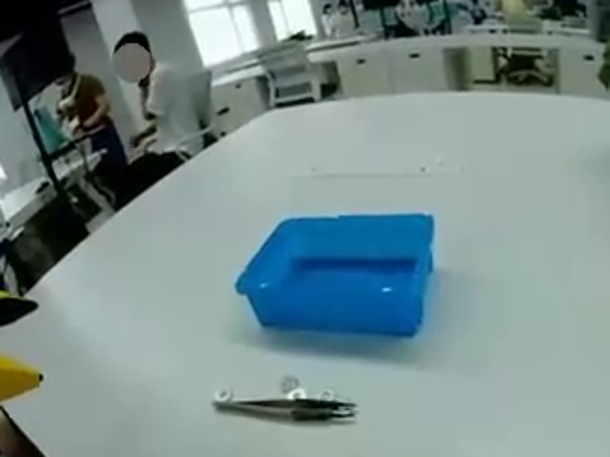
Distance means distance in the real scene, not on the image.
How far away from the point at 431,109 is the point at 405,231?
2.028ft

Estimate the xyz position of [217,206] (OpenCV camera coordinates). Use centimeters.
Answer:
(-15.3, -4.0, 68.7)

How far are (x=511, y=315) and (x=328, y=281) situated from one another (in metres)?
0.186

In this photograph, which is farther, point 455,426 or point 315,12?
point 315,12

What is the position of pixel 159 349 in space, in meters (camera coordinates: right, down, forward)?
(-0.159, 0.124, 0.392)

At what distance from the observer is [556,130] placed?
2.120 feet

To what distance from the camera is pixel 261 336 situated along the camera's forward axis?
14.50 inches

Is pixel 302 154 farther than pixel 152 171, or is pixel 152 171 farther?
pixel 152 171

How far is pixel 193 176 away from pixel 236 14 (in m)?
5.614

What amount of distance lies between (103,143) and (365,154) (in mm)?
2324

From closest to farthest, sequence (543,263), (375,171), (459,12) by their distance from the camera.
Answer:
(543,263) < (375,171) < (459,12)

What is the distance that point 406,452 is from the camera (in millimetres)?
226

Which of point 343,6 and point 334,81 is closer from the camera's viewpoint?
point 334,81

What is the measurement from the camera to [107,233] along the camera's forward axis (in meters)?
0.772

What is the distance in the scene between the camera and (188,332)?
0.404 metres

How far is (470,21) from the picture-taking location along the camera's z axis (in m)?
4.462

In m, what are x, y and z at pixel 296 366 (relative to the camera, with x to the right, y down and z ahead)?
(-0.008, 0.117, 0.323)

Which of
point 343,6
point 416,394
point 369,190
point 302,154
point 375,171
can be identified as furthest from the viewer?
point 343,6

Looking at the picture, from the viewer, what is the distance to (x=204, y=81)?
2.288 metres

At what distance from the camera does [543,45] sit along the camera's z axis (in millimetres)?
2048

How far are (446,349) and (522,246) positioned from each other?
0.168 metres

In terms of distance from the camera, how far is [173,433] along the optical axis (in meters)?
0.290

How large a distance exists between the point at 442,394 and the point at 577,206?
1.071ft
